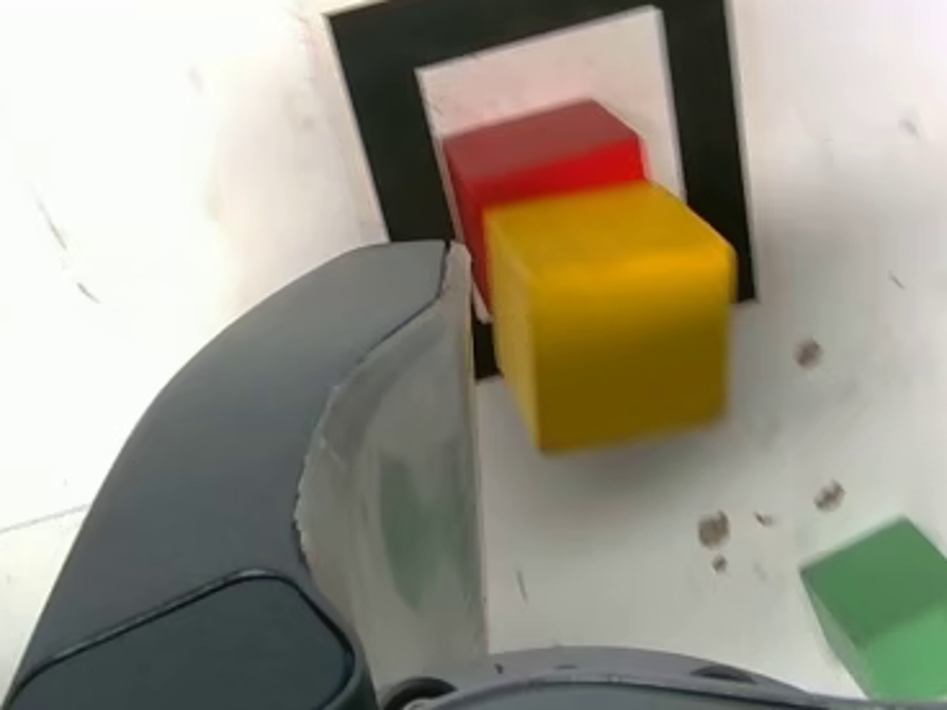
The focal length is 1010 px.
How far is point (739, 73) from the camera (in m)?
0.26
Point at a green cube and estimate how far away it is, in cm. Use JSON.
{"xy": [901, 613], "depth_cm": 30.6}
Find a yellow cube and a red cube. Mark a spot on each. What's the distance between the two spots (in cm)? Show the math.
Yellow cube: at (613, 281), depth: about 18.7 cm
Red cube: at (562, 150), depth: about 22.4 cm
Gap across the image: about 3.2 cm
Depth gap = 22.4 - 18.7 = 3.7 cm
Straight-line distance = sqrt(gap across the image^2 + depth gap^2) = sqrt(3.2^2 + 3.7^2) = 4.9 cm
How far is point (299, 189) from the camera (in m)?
0.25
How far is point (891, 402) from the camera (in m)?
0.31
